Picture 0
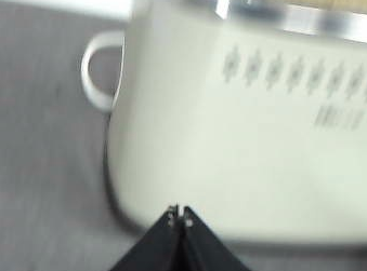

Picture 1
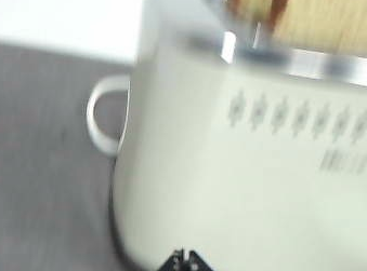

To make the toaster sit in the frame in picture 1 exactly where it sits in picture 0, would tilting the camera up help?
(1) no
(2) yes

1

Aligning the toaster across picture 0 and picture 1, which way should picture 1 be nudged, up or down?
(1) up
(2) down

1

